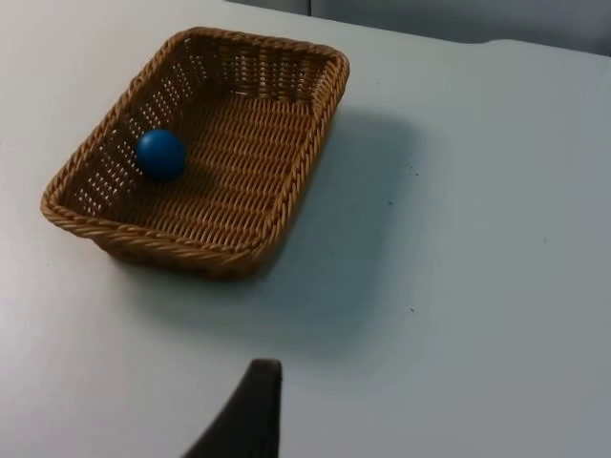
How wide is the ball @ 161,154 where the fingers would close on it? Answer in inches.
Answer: About 1.6 inches
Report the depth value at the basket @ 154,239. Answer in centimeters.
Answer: About 41.7 centimeters
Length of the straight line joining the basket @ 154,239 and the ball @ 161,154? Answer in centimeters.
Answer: About 11.9 centimeters
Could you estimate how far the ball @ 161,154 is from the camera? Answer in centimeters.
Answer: About 50.8 centimeters
